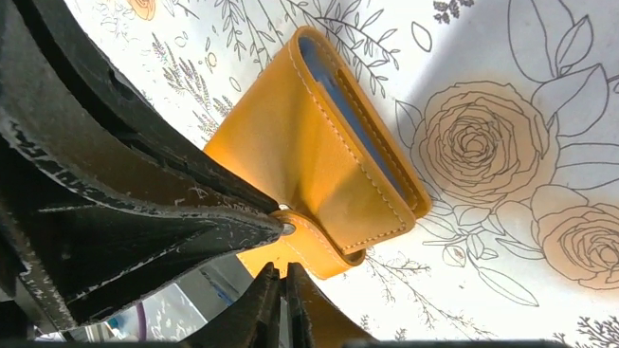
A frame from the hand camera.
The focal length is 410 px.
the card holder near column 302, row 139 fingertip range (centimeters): 4.7
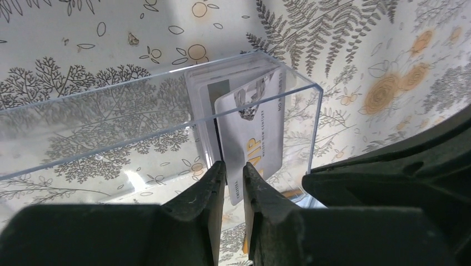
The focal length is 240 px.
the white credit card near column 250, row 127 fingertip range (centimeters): 2.6
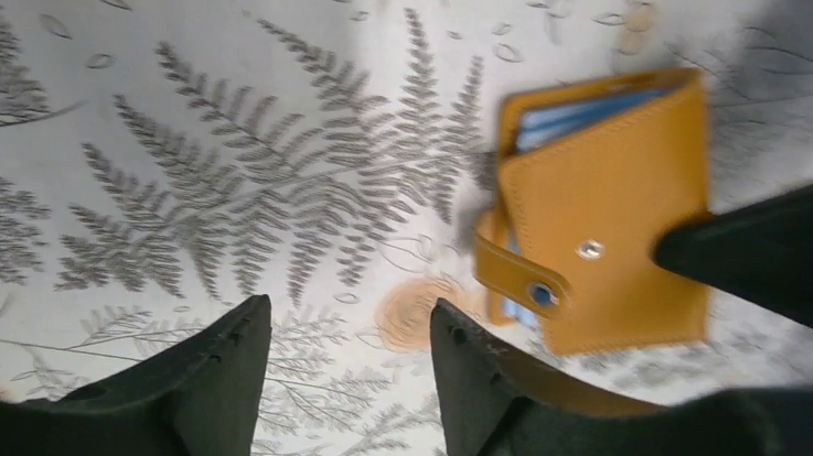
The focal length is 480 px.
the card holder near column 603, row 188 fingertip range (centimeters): 10.3
